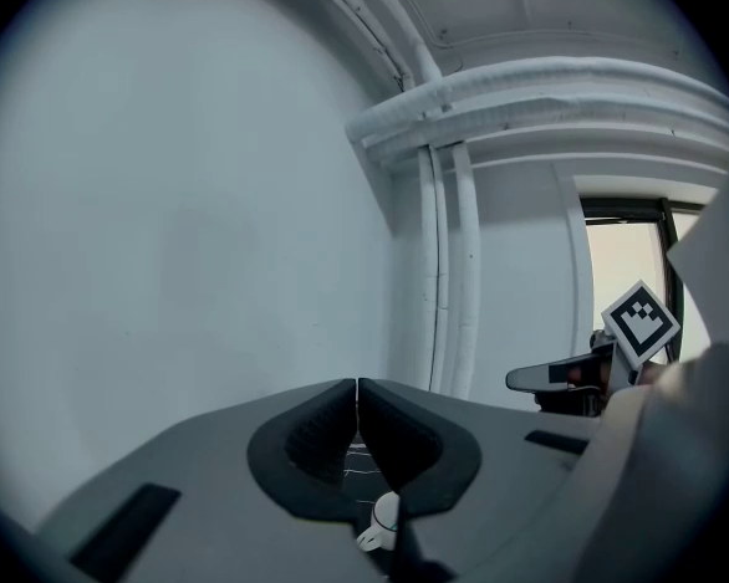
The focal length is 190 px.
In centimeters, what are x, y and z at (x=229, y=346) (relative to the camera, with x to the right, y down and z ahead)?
(-38.2, 15.7, 45.2)

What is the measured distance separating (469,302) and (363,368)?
65.8cm

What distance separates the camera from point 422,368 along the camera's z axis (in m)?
0.902

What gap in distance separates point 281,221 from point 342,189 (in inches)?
16.37

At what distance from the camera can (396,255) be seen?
1.310 metres

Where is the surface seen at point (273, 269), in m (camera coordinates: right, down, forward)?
(-0.299, -0.073, 0.573)

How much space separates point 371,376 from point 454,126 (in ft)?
4.914

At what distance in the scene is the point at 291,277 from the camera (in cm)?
63.7

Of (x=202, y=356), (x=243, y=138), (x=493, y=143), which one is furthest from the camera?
(x=493, y=143)

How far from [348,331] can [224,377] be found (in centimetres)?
57.8

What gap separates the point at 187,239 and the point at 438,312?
99.8 centimetres

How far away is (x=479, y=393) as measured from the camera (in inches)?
37.51

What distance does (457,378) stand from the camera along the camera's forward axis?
0.802 m

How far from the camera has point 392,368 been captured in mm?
1255

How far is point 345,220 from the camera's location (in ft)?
2.886

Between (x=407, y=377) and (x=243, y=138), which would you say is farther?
(x=407, y=377)

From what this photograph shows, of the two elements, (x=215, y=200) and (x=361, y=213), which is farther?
(x=361, y=213)

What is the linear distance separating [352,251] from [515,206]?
3.284ft

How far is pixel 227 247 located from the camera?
1.466ft

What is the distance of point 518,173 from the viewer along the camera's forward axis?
0.865 metres

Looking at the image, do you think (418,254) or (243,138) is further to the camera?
(418,254)

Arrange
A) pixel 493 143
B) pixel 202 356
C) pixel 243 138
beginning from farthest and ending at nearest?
1. pixel 493 143
2. pixel 243 138
3. pixel 202 356

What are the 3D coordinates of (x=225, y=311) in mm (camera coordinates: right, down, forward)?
(-384, 56, 447)
